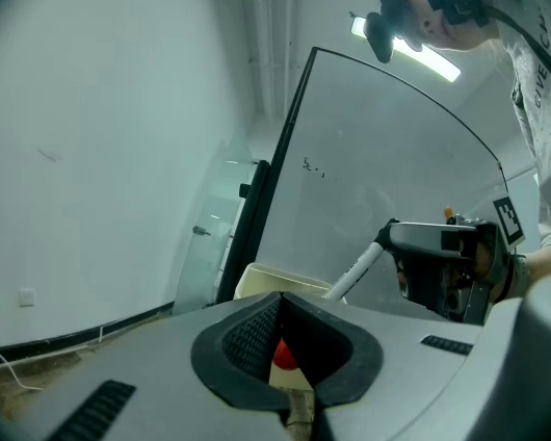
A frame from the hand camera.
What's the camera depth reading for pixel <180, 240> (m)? 1.73 meters
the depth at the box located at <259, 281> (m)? 0.18 meters
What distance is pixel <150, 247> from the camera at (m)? 1.33 meters
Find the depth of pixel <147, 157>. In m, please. 1.12 meters
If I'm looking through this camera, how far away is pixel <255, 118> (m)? 2.95 meters
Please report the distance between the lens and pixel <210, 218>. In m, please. 2.13 meters
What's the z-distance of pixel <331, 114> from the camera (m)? 0.31 meters
